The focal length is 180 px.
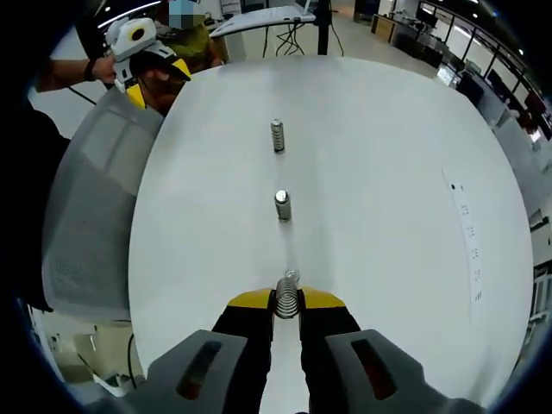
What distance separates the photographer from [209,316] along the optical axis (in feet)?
0.61

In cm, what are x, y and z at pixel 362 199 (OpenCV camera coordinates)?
(10.7, -1.5, 23.2)

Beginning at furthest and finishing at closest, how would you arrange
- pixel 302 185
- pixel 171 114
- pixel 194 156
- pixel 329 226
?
pixel 171 114 > pixel 194 156 > pixel 302 185 > pixel 329 226

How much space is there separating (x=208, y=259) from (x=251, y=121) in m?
0.24

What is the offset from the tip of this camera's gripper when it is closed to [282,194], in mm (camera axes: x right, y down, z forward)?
(-5, -77, 48)

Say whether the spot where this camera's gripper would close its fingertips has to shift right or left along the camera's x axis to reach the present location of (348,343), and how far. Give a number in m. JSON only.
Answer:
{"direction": "right", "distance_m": 0.020}

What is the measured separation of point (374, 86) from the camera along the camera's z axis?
1.108 feet

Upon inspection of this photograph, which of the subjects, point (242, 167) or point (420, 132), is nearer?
point (242, 167)

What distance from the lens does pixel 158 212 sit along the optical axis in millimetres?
240

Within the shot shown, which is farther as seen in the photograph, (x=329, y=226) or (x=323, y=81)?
(x=323, y=81)

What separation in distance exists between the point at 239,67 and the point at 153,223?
1.519 feet

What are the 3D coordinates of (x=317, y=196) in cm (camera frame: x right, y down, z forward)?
(4.5, -1.9, 23.7)

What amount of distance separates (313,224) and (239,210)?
0.10 metres

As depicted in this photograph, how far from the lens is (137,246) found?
0.22 m

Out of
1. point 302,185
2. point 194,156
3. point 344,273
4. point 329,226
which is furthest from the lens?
point 194,156

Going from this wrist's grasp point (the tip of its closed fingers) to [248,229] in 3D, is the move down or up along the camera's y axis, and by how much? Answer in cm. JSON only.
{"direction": "up", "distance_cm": 3.8}

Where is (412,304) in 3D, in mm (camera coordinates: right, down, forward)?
(173, 125, 176)

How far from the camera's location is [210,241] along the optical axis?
221mm

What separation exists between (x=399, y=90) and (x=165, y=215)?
607 mm

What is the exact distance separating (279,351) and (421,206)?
0.929 ft

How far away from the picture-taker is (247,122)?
0.29 meters

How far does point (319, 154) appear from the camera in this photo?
260mm

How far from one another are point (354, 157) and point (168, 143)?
0.34 metres

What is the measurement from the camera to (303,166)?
0.834 ft

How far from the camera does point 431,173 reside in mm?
244

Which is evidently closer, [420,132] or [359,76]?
[420,132]

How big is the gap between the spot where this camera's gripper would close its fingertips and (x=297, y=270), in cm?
7.9
